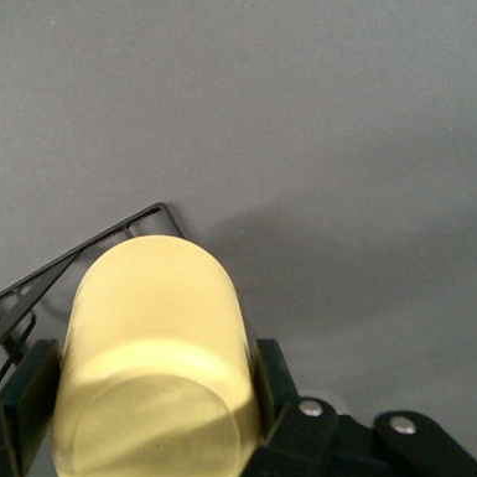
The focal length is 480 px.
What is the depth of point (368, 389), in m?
0.31
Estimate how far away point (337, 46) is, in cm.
27.8
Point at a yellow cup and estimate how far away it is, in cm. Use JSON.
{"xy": [156, 410], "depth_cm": 12.4}
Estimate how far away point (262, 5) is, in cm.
27.7
